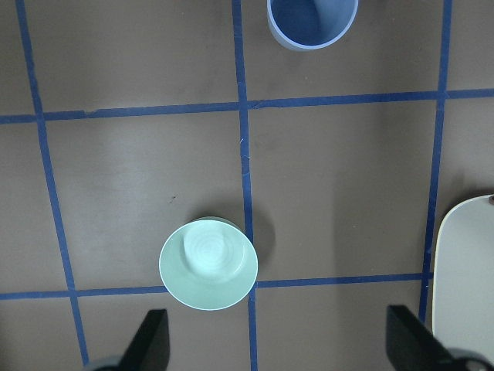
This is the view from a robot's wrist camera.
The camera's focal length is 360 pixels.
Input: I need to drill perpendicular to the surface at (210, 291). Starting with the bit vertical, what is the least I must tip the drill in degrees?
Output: 73
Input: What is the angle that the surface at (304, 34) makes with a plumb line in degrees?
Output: 89
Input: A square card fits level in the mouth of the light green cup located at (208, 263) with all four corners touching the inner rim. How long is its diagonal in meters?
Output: 0.110
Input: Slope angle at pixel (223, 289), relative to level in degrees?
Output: 73
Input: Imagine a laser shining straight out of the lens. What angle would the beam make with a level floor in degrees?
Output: 75
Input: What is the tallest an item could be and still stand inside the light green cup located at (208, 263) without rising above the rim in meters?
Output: 0.042
